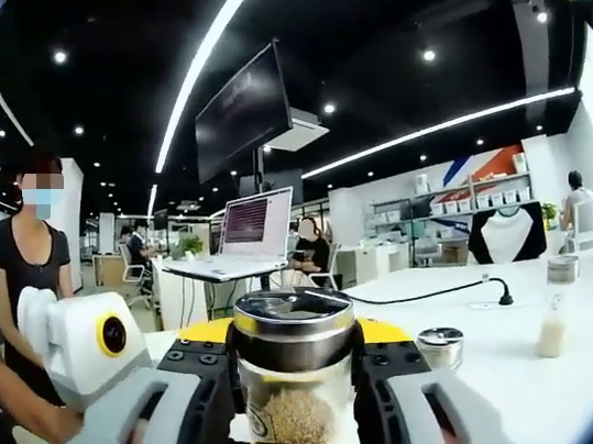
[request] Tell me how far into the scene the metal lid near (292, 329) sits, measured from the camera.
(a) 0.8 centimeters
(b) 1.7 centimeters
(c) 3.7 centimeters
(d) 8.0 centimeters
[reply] d
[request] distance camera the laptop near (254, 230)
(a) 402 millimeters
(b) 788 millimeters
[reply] b
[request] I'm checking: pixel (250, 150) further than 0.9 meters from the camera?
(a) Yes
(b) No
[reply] b
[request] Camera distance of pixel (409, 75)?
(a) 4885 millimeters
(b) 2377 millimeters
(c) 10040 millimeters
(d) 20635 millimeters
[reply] b
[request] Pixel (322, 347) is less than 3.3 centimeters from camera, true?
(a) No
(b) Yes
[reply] a
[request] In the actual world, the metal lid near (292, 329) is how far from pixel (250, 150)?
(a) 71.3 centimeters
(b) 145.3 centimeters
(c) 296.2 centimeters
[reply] a
